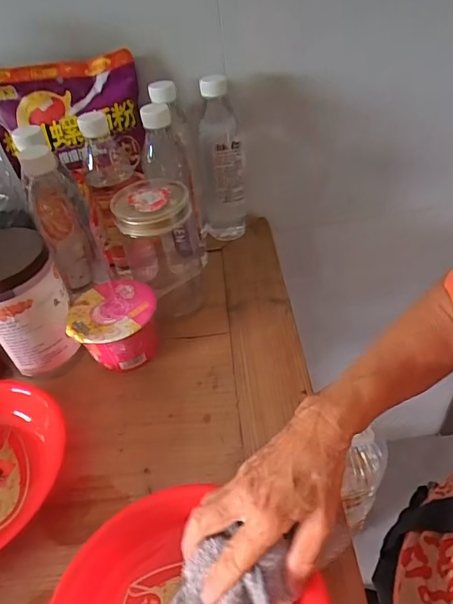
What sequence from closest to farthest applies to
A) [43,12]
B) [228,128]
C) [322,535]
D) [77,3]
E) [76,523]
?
[322,535]
[76,523]
[77,3]
[43,12]
[228,128]

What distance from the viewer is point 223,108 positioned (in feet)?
1.81

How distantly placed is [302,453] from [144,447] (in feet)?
0.64

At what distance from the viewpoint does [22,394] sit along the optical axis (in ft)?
1.51

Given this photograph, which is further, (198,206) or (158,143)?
(198,206)

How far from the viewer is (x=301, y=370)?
1.581 ft

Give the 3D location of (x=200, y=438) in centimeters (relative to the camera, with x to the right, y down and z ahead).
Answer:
(-2.6, 13.7, 43.8)

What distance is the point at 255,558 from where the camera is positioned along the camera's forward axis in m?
0.29

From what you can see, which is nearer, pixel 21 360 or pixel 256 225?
pixel 21 360

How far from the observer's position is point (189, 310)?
0.56 m

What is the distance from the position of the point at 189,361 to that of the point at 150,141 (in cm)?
26.2

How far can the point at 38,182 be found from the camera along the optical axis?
44.5cm

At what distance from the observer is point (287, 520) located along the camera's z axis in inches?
11.26

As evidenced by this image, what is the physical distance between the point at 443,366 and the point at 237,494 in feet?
0.63

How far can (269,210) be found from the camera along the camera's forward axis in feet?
2.30

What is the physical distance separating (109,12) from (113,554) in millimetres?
475

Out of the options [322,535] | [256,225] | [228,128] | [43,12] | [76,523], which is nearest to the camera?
[322,535]

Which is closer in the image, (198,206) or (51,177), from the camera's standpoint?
(51,177)

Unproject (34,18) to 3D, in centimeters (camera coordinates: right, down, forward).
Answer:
(-22.7, -33.6, 52.1)

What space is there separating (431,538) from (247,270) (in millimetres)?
378

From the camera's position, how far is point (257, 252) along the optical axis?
0.64 meters

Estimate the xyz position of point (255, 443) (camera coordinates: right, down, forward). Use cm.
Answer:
(2.9, 13.8, 42.5)

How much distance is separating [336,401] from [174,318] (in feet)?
0.94
